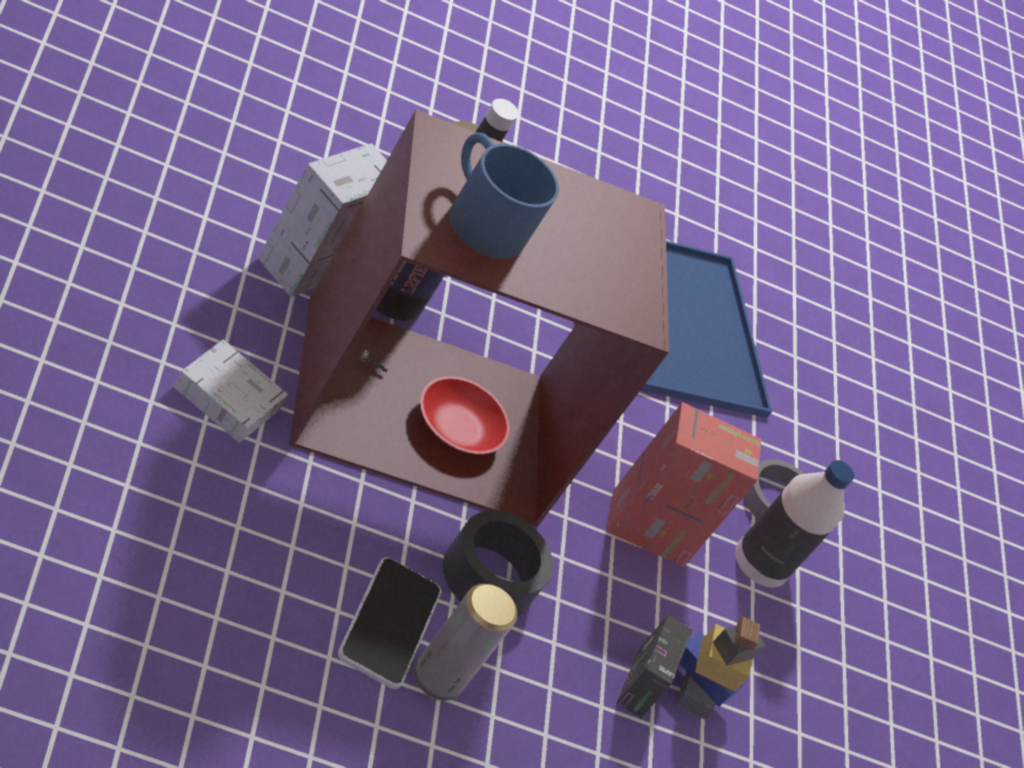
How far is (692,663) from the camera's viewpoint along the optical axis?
2225 mm

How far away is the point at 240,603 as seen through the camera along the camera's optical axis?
2.064 meters

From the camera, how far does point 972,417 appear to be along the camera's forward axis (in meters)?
2.777

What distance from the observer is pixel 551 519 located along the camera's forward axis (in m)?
2.322

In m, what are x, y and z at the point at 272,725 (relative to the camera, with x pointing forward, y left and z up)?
(1.990, 0.222, -0.317)

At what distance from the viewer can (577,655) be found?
7.258 ft

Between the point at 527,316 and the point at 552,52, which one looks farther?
the point at 552,52

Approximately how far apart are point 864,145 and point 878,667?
3.136ft

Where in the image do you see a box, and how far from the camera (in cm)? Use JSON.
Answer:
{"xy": [230, 390], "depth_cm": 219.9}

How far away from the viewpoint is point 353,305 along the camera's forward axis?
2.152m

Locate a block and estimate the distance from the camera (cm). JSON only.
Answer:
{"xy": [734, 649], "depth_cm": 217.5}

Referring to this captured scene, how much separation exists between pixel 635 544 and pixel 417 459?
264 mm

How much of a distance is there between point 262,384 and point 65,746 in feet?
1.597

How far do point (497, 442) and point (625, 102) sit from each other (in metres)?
0.733

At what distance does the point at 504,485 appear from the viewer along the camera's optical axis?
91.18 inches

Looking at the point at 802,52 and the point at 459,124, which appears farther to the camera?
the point at 802,52

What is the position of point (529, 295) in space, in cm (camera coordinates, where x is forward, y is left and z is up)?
(207.2, -1.7, 8.6)

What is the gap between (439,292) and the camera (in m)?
2.478

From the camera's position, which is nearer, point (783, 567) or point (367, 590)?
point (367, 590)
